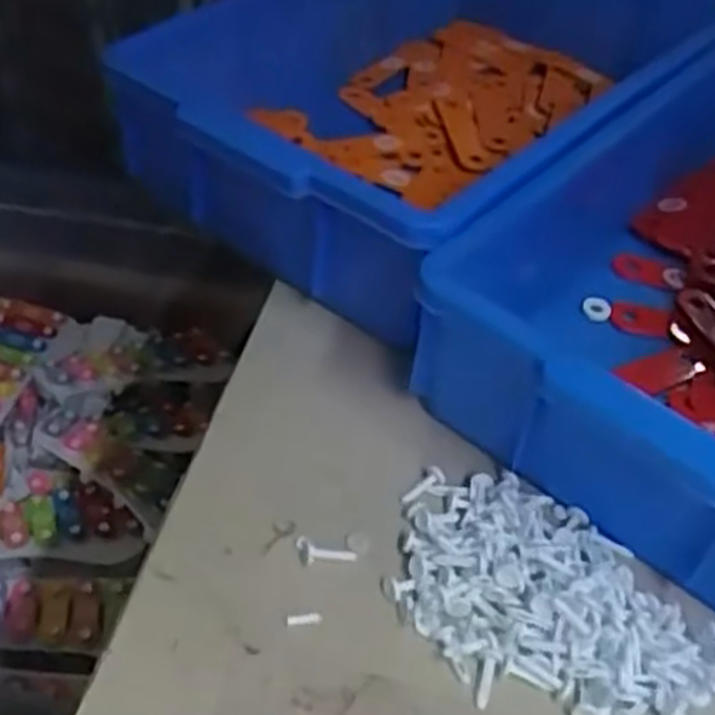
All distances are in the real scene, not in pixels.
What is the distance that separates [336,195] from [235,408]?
117 millimetres

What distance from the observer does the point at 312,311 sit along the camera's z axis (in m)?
0.520

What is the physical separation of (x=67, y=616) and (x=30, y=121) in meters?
0.594

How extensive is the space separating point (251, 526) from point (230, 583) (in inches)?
1.16

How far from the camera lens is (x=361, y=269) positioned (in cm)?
47.0

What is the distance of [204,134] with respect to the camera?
1.535ft

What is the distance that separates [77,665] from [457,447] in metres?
0.518

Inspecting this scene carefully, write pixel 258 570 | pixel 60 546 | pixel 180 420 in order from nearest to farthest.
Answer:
1. pixel 258 570
2. pixel 60 546
3. pixel 180 420

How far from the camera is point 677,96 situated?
0.551 metres

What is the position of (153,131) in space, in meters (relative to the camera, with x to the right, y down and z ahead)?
(-0.113, -0.125, 0.505)

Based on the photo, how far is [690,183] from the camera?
62.4cm

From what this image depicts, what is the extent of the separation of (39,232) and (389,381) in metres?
0.771

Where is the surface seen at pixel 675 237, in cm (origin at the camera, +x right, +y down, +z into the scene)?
(20.2, -7.6, 58.4)

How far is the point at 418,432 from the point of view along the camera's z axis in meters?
0.458

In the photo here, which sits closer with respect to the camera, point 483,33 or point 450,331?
point 450,331

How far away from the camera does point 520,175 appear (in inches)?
18.37

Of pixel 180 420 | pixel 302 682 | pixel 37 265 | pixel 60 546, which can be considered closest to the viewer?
pixel 302 682

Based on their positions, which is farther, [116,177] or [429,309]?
[116,177]

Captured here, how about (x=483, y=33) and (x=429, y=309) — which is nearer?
(x=429, y=309)

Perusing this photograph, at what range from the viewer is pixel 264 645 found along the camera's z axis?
37.5cm

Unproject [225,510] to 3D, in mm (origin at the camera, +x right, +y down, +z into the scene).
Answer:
(-61, 71, 419)

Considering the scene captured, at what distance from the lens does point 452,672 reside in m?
0.375

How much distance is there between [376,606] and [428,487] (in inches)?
2.71
